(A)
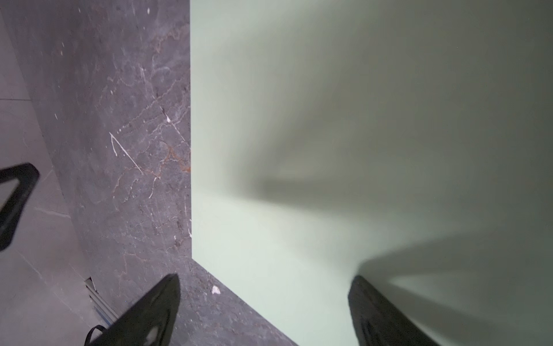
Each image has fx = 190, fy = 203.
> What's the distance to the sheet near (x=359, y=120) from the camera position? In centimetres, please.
8.1
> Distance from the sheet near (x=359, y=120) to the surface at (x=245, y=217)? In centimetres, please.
8.7
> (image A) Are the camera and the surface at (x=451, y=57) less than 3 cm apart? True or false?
False
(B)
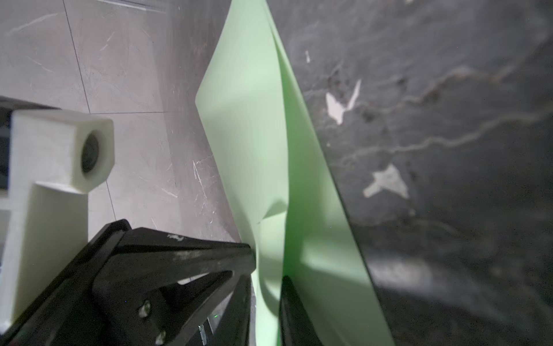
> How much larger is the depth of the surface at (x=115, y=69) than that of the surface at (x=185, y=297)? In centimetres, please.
41.3
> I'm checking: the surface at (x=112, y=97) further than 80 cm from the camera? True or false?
False
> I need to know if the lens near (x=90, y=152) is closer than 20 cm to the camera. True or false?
True
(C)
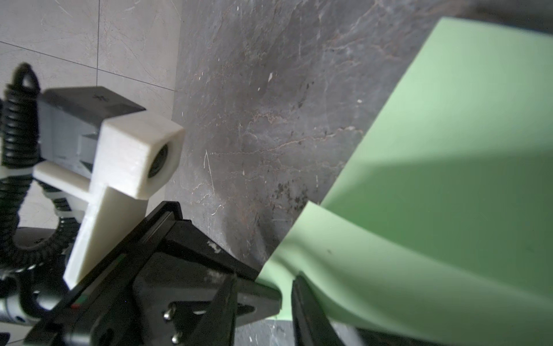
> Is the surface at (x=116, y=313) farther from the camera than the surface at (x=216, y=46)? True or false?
False
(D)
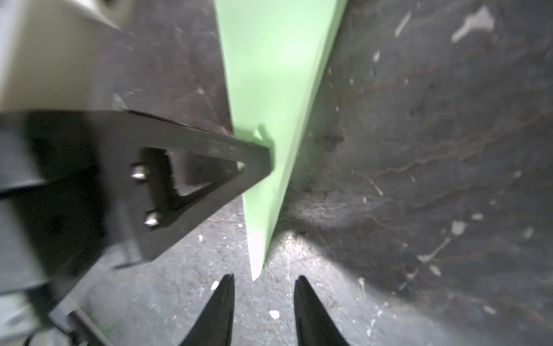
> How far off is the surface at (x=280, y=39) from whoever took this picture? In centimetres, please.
10.3
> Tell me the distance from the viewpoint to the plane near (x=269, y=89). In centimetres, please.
10.9
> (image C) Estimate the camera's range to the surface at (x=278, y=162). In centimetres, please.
13.6
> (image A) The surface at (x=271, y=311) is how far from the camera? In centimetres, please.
13.9
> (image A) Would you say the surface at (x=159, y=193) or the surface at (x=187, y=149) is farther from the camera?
surface at (x=159, y=193)
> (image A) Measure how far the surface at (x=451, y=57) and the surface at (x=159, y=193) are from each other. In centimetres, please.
21.2
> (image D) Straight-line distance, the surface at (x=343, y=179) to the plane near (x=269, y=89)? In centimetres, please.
6.1
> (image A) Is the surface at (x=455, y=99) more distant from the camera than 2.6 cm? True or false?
True
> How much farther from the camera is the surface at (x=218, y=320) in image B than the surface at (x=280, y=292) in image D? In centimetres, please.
22.1
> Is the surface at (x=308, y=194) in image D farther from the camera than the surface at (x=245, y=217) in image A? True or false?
False
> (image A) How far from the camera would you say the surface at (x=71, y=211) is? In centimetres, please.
42.9
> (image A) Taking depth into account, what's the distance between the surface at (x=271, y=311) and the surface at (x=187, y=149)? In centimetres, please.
12.7
